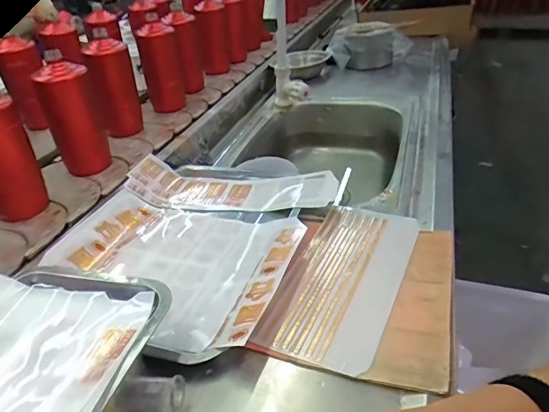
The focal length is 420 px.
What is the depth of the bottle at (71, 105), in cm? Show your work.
Edge pixels: (52, 50), (92, 175)
True size ~ 21.8 cm
Size in pixels = sqrt((92 - 52)**2 + (175 - 50)**2) = 131 px
Distance from the camera = focal length * true size / size in pixels = 420 * 21.8 / 131 = 69.9 cm
